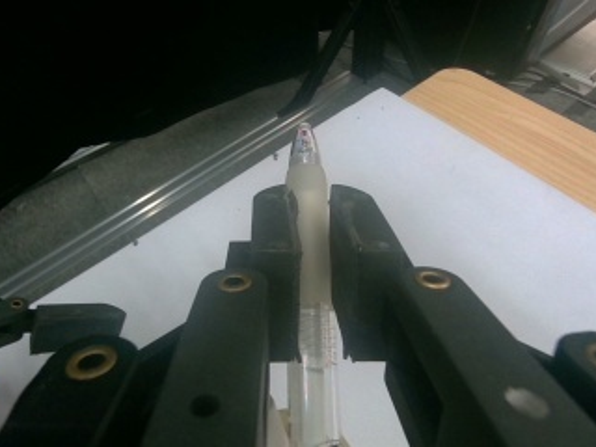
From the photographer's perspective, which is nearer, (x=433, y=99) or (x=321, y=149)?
(x=321, y=149)

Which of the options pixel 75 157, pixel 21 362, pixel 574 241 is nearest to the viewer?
pixel 21 362

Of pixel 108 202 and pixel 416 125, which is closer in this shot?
pixel 416 125

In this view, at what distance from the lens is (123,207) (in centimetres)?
121.0

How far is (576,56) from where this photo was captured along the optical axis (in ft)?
5.071

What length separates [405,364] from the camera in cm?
7.3

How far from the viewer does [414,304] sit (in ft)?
0.225

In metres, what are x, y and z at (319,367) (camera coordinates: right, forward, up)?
(0.004, 0.085, -0.030)

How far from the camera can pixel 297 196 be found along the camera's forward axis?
4.04 inches

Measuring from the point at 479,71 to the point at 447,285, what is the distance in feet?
4.833

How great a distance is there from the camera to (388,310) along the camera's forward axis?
80 millimetres

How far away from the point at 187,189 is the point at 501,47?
3.518 ft

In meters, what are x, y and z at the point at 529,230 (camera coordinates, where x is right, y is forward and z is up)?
(0.152, 0.272, -0.004)

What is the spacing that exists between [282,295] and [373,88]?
1.496 m

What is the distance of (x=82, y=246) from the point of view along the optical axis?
114.6 cm

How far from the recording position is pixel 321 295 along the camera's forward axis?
0.092 m

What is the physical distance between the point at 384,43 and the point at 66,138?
1054 mm
